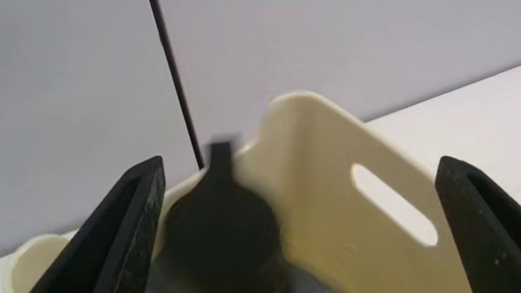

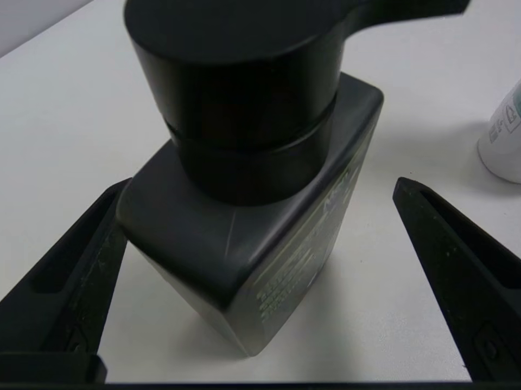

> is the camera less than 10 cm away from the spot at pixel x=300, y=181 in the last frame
Yep.
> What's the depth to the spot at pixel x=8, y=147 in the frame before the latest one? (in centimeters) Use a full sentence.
In camera coordinates, the spot at pixel x=8, y=147 in the frame before the latest one has a depth of 24.8 cm.
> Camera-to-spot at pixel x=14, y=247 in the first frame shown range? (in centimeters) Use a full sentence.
The depth of the spot at pixel x=14, y=247 in the first frame shown is 29.5 cm.
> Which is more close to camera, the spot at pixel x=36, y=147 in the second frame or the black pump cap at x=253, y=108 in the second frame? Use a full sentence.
Of the two, the spot at pixel x=36, y=147 in the second frame and the black pump cap at x=253, y=108 in the second frame, the one nearest the camera is the black pump cap at x=253, y=108 in the second frame.
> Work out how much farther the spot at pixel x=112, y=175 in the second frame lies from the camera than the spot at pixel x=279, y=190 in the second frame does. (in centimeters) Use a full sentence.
Relative to the spot at pixel x=279, y=190 in the second frame, the spot at pixel x=112, y=175 in the second frame is further back by 13.7 cm.
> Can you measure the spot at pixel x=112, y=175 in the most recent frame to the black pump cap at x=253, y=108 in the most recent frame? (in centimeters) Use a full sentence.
The 3D distance between the spot at pixel x=112, y=175 in the most recent frame and the black pump cap at x=253, y=108 in the most recent frame comes to 17.9 cm.
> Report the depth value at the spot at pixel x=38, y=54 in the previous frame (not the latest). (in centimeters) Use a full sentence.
From where the picture was taken, the spot at pixel x=38, y=54 in the previous frame (not the latest) is about 22.2 cm away.
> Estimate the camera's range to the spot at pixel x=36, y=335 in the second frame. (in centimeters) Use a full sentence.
The spot at pixel x=36, y=335 in the second frame has a depth from the camera of 6.2 cm.
